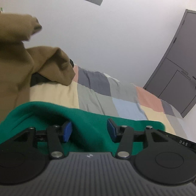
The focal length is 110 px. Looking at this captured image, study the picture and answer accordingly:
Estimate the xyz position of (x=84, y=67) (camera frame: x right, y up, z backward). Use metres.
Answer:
(-0.188, 0.424, -1.515)

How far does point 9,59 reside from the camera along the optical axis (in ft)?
0.614

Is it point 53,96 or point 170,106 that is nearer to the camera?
point 53,96

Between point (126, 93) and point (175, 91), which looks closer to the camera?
point (126, 93)

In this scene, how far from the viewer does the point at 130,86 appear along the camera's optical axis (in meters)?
0.614

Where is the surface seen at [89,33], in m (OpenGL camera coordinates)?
(-0.100, 0.800, -1.229)

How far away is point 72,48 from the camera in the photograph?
4.316 feet

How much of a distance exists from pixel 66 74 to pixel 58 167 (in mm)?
385

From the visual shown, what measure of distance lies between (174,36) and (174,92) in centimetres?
96.4

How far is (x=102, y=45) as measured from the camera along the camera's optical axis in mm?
1358

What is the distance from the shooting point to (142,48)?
1.454 metres

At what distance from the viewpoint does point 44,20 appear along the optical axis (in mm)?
1007

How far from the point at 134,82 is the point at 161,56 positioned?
65.4 centimetres

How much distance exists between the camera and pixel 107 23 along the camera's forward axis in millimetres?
1182

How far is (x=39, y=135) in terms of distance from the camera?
0.310 ft

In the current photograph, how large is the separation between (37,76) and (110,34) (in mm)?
1259

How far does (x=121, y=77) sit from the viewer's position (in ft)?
5.653

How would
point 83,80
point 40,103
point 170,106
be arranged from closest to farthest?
point 40,103 < point 83,80 < point 170,106

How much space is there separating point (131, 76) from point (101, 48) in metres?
0.670

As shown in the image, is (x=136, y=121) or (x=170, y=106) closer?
(x=136, y=121)

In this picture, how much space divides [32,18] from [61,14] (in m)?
1.175

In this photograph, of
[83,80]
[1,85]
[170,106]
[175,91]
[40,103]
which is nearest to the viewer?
[40,103]

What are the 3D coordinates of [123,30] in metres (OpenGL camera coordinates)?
(0.346, 0.875, -1.259)
